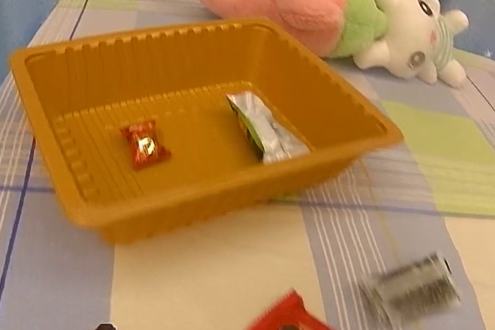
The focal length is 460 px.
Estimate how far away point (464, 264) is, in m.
0.359
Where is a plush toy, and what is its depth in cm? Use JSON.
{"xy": [334, 13], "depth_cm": 43.8}
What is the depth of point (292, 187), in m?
0.363
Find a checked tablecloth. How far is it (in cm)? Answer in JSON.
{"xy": [487, 179], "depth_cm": 44.4}
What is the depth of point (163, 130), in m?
0.407
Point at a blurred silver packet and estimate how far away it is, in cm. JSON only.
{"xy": [410, 289], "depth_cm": 30.9}
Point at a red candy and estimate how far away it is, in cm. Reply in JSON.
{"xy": [145, 146], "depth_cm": 36.6}
